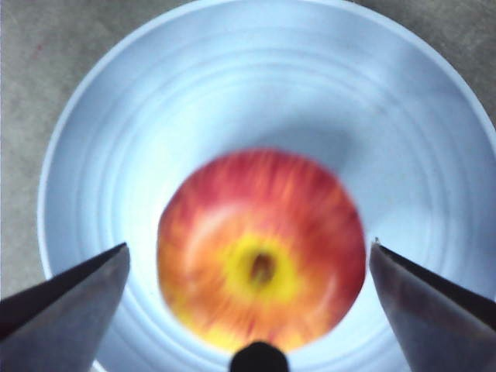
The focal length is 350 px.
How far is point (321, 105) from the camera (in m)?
0.16
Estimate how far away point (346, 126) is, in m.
0.16
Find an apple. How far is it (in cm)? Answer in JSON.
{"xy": [260, 244], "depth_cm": 11.3}
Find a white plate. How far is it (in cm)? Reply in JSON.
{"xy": [326, 80], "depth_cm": 15.4}
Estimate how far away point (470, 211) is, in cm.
15.3
